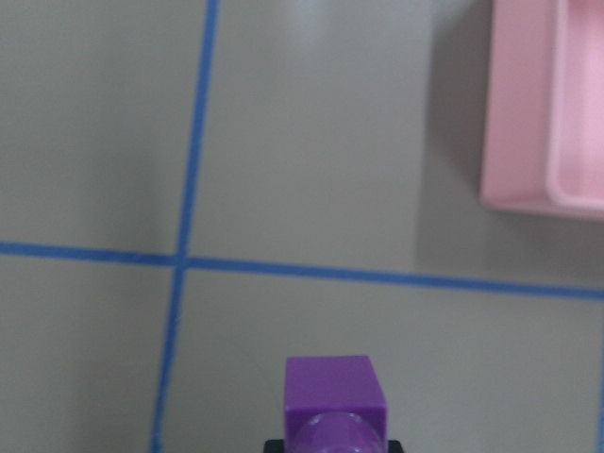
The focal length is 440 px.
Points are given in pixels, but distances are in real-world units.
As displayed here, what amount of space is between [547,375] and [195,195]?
0.362m

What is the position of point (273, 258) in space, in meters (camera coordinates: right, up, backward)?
(-0.025, -0.025, -0.380)

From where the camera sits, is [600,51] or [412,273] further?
[600,51]

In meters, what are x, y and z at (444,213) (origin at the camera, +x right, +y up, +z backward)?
(0.130, 0.014, -0.404)

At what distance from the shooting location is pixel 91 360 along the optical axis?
35.5 cm

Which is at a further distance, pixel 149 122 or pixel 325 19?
pixel 325 19

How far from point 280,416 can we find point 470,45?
1.253 ft

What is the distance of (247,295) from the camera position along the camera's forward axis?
1.232 ft

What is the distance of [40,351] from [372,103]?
35.1 cm

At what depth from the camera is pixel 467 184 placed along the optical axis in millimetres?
409

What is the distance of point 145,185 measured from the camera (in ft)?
1.212

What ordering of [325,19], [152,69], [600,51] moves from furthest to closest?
[600,51] > [325,19] > [152,69]

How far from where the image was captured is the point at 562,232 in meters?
0.420

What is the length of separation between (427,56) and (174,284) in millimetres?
310

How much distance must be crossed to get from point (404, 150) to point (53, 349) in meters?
0.342

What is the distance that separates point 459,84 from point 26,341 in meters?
0.437

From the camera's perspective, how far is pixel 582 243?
422 millimetres

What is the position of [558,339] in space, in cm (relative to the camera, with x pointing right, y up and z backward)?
(24.1, -10.4, -41.3)

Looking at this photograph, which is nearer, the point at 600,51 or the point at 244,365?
the point at 244,365

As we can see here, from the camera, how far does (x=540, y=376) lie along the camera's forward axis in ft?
1.341

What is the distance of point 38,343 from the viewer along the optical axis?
35.0 centimetres

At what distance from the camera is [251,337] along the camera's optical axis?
0.374m

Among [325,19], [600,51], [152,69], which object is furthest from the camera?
[600,51]
